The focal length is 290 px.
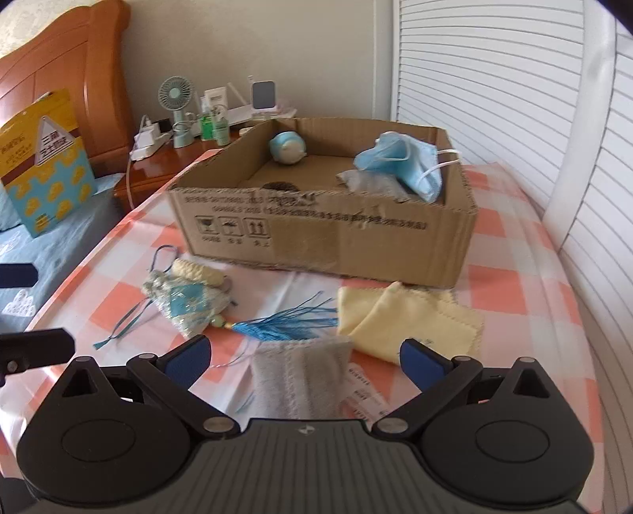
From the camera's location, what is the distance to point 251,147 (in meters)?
0.36

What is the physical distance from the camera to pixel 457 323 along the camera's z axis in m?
0.20

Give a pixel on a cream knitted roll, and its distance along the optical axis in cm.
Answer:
[198, 273], 22.4 cm

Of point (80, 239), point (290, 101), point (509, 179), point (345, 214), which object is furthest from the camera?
point (290, 101)

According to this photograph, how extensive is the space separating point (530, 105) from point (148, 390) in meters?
0.55

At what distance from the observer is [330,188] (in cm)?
33.7

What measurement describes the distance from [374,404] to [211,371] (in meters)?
0.11

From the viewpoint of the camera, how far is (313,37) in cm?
72.5

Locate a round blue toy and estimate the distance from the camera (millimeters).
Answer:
[288,147], 366 millimeters

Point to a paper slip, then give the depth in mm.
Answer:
[364, 395], 173 mm

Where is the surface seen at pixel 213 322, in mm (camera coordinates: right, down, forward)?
(-71, 39, 214)

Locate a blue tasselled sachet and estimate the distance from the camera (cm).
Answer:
(190, 303), 21.6 cm

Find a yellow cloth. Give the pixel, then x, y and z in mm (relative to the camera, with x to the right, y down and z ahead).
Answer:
(408, 316), at (74, 34, 206)

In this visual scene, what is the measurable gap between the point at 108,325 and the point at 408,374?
0.829ft

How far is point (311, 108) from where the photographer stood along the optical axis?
35.53 inches

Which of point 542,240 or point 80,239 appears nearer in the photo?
point 542,240

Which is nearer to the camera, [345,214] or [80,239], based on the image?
[345,214]

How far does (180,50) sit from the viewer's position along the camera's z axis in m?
0.69

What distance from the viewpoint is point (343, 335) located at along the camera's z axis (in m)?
0.21

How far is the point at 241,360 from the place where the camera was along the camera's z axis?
0.649 feet

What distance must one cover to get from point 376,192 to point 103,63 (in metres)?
0.87

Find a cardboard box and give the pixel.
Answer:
[317, 237]

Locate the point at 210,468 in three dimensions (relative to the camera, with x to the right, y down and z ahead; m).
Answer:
(-0.017, 0.036, 0.043)
